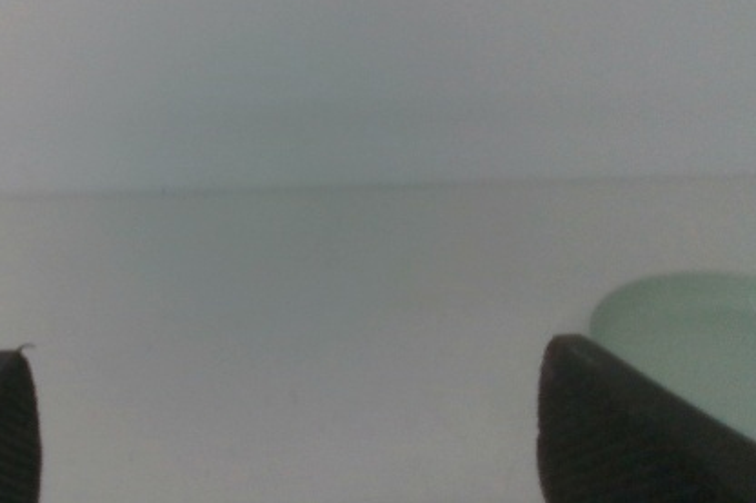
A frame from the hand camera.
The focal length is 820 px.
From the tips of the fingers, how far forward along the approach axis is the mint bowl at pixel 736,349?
30.3 centimeters
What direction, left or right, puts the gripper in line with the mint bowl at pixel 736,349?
Right
